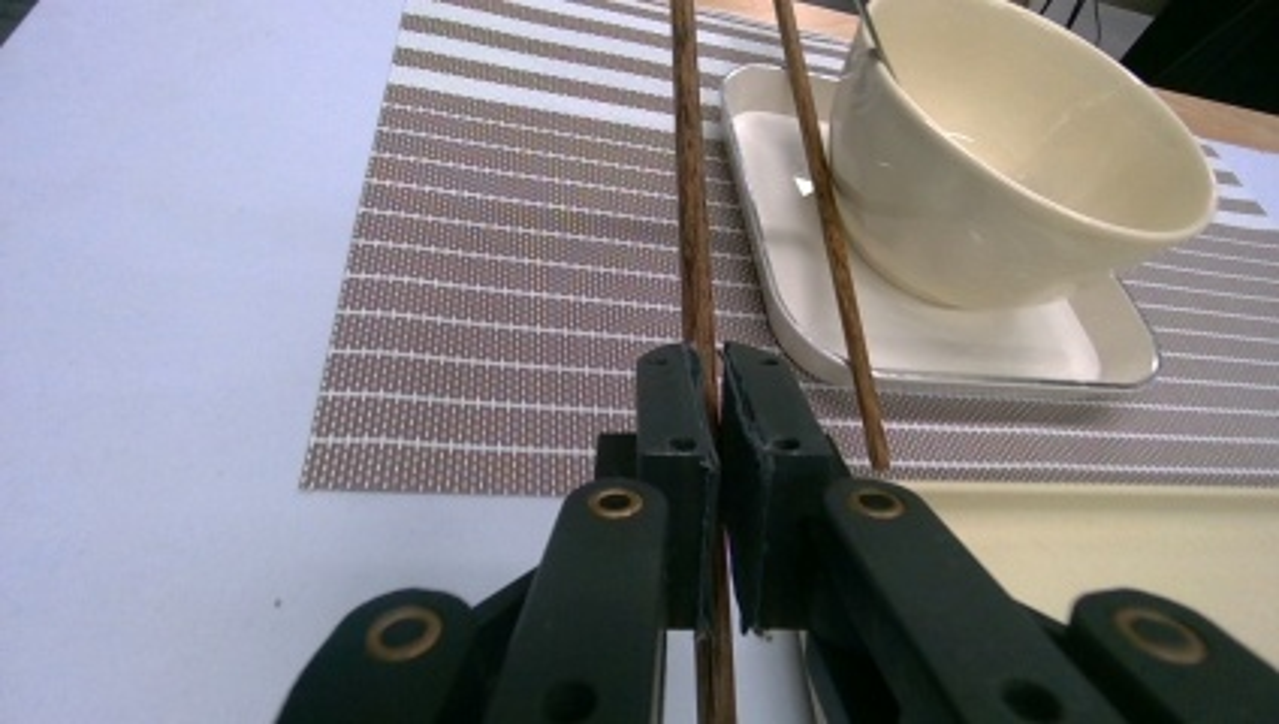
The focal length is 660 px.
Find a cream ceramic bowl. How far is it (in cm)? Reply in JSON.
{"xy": [1009, 194], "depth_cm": 16.8}
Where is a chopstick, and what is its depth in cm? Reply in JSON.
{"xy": [806, 128], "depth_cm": 23.3}
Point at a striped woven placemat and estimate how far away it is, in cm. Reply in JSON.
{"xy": [508, 303], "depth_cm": 19.1}
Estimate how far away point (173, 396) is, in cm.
15.1
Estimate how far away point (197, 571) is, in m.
0.133
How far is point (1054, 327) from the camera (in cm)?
24.8
